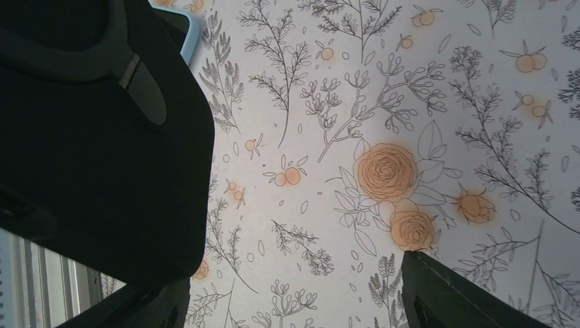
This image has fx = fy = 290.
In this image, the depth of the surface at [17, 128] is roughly 44 mm.
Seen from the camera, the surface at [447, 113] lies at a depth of 187 mm.
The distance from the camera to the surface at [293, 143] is 218 mm.
